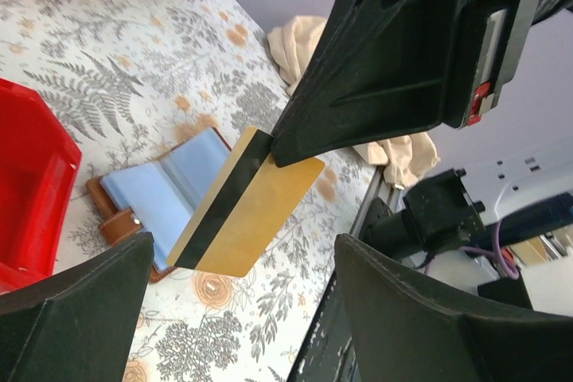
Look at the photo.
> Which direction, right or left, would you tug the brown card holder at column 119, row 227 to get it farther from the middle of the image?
left
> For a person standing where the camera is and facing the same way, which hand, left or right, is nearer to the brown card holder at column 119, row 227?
left
